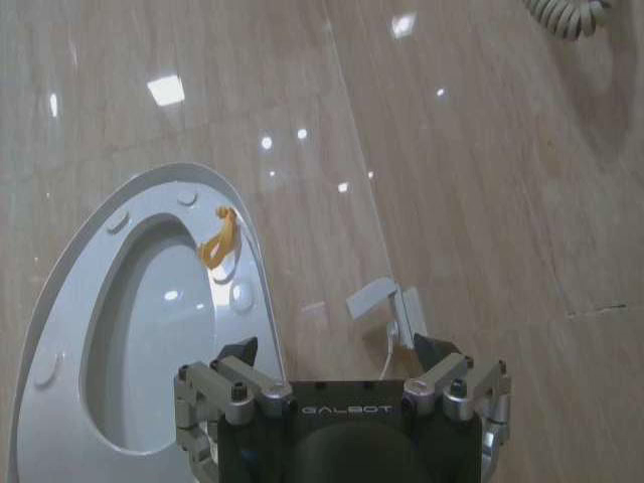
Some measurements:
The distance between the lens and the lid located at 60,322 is 21.8 inches.
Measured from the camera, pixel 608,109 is 9.5 inches away.
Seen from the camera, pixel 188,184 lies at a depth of 25.4 inches.
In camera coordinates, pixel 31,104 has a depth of 33.5 inches.
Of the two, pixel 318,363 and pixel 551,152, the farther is pixel 318,363.
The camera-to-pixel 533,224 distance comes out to 13.2 inches.
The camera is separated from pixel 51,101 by 33.7 inches.
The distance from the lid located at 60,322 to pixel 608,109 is 29.5 inches.
